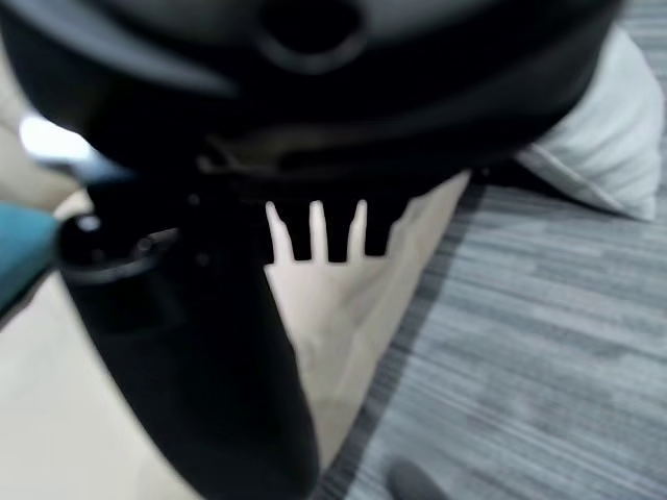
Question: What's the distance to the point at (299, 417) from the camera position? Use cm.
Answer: Roughly 10.3 centimeters.

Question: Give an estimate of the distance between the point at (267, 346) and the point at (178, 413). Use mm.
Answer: Roughly 26 millimeters.

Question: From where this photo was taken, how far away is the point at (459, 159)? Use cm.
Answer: Roughly 6.8 centimeters.

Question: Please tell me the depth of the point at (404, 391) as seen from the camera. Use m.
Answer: Roughly 0.574 meters.

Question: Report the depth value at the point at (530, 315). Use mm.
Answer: Roughly 574 millimeters.

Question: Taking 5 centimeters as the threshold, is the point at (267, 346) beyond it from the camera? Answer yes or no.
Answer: Yes.

